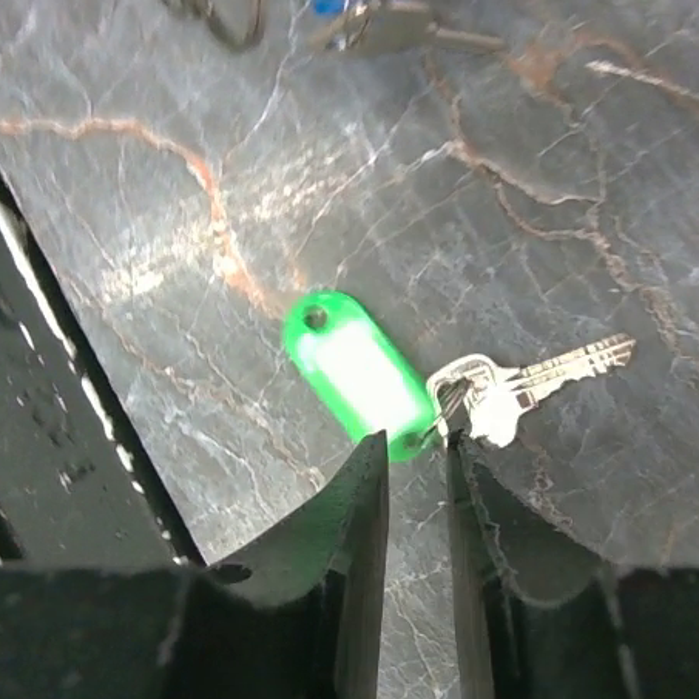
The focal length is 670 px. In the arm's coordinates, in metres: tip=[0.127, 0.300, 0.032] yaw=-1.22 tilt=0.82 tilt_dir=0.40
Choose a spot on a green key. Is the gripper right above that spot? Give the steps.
Green key: at (357, 371)
Where the gripper would land: (422, 430)
Gap right in the image ≈ -0.016 m
Gap up in the image ≈ 0.015 m
Image right, in the arm's axes = (cos(yaw), sin(yaw)) = (cos(-1.22), sin(-1.22)) = (0.344, -0.939)
Image up, in the arm's axes = (-sin(yaw), cos(yaw)) = (0.939, 0.344)
Move = gap right * image right + gap up * image up = -0.016 * (0.344, -0.939) + 0.015 * (0.939, 0.344) = (0.009, 0.020) m
New position = tip + move = (0.127, 0.300) + (0.009, 0.020) = (0.136, 0.320) m
Distance to move = sqrt(0.009^2 + 0.020^2) = 0.022 m
Lined up (within 0.02 m)? 0.022 >= 0.02, so no
